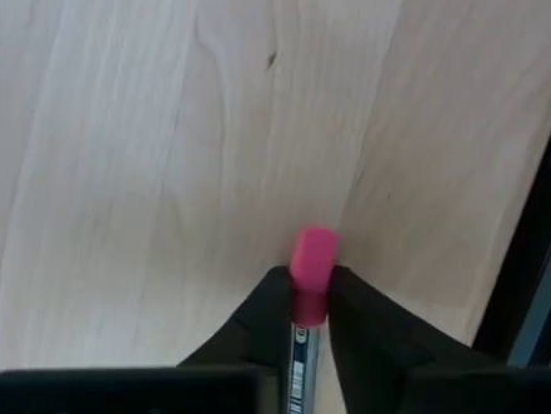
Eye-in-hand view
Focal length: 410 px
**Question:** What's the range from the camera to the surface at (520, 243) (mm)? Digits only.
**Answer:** 103

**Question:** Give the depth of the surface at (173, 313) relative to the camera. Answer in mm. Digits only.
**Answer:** 104

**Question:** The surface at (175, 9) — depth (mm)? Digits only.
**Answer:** 90

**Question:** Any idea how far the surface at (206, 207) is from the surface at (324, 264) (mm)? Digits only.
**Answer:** 32

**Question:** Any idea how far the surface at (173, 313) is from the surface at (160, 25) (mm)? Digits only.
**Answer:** 69

